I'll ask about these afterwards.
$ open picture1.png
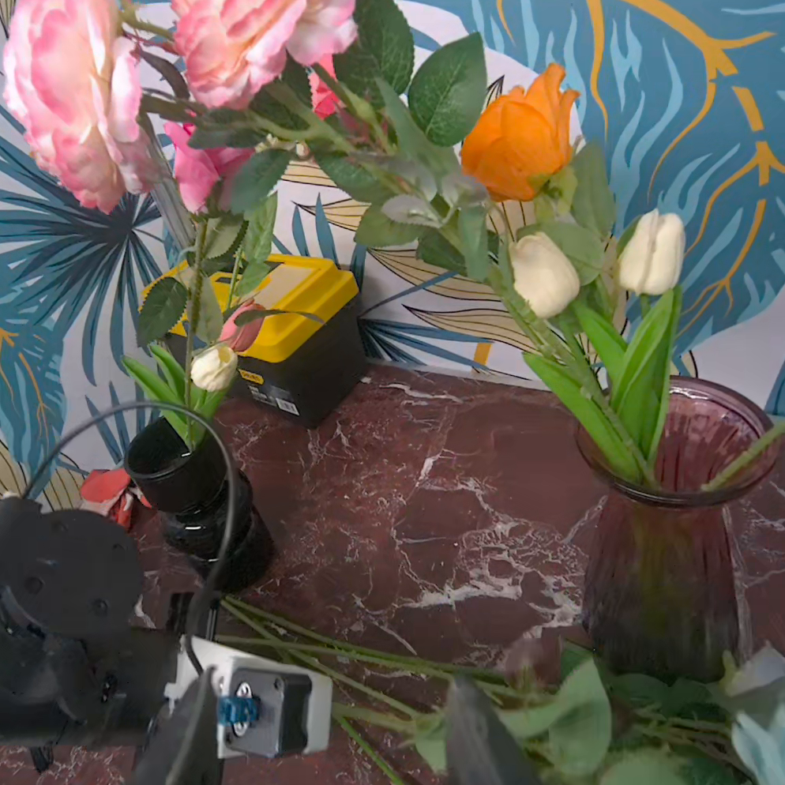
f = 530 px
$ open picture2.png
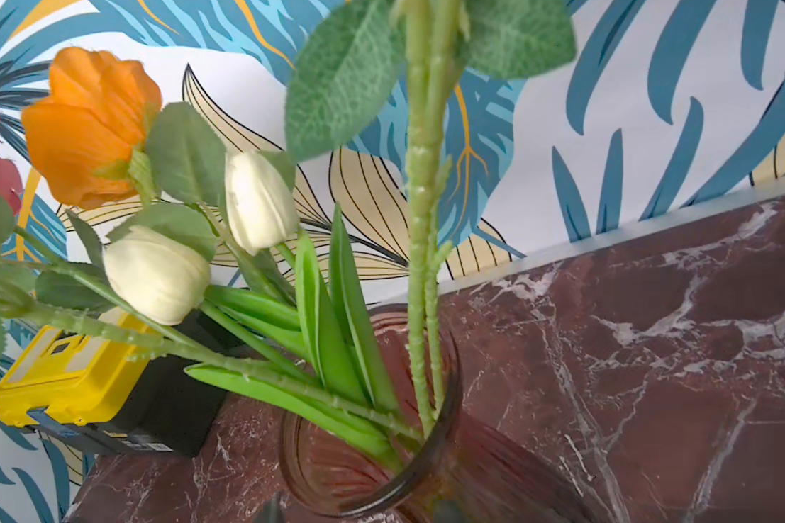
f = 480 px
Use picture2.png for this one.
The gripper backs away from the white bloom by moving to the right.
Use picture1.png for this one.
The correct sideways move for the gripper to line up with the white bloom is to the right.
